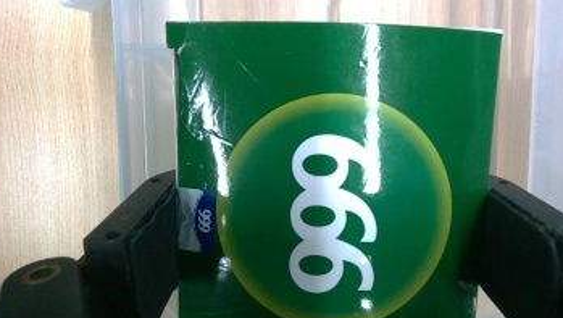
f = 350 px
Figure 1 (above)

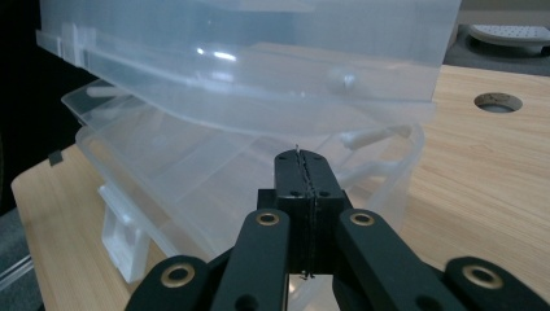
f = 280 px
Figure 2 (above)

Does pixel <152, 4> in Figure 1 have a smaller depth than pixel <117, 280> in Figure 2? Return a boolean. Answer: True
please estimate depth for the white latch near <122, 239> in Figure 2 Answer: 22.9cm.
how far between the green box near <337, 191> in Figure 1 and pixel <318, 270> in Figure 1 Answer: 1.9cm.
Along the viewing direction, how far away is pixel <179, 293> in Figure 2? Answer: 5.3cm.
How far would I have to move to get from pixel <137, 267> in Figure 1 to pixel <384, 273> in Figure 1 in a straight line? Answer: 5.2cm.
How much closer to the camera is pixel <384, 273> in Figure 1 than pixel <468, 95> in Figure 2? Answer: 30.8cm.
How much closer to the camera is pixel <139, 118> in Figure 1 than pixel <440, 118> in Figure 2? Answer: 16.2cm.
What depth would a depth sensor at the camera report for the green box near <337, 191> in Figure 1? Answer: 7.5cm.
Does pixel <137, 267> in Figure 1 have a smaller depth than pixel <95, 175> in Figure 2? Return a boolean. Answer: True
